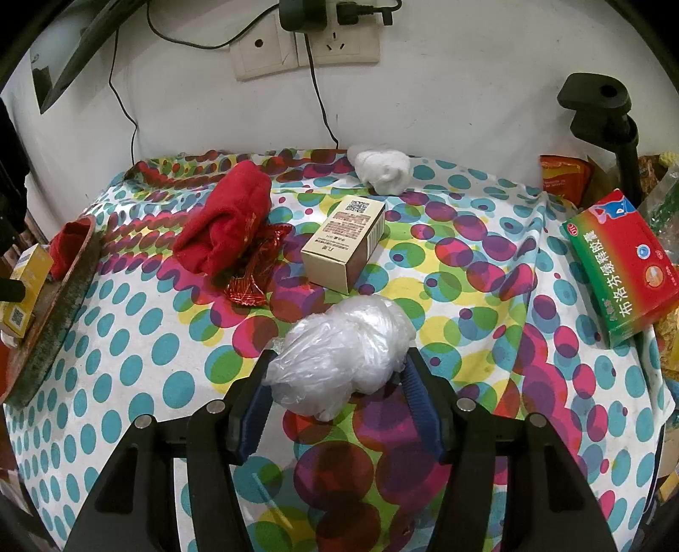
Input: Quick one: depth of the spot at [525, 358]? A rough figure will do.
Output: ~12 cm
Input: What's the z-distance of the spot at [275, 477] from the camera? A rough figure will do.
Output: ~9 cm
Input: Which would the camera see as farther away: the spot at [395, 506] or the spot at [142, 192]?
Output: The spot at [142, 192]
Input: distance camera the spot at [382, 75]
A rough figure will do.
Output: ~20 cm
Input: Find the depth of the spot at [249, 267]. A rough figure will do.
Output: ~15 cm
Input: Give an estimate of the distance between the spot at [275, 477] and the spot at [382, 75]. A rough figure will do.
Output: ~33 cm
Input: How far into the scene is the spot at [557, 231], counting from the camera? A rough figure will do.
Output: ~18 cm
